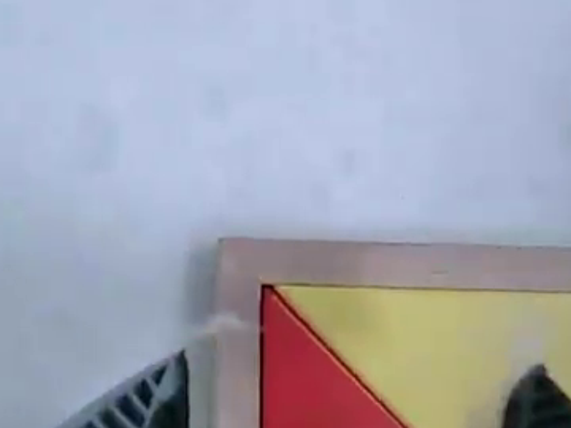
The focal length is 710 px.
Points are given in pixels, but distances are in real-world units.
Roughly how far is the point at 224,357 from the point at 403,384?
0.038 meters

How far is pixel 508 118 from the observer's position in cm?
17.4

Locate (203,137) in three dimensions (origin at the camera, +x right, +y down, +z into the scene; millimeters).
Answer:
(-18, -17, 161)

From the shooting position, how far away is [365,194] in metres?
0.165

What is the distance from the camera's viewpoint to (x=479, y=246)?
0.159 m

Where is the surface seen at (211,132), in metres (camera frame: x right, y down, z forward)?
(-0.017, -0.018, 0.162)

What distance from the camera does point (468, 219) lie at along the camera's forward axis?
0.553 feet

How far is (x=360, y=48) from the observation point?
0.170 meters

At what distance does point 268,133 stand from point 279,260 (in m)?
0.031

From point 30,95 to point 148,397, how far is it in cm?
7.8

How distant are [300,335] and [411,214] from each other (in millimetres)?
40

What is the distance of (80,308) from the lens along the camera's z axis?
5.97 inches

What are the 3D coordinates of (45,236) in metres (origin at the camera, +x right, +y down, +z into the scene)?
(-0.052, 0.005, 0.153)

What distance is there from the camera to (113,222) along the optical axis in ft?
0.510

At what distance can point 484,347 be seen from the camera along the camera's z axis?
154mm

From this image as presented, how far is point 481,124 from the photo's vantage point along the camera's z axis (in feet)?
0.565

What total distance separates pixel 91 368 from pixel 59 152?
1.88 inches

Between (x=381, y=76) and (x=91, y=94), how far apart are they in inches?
2.61
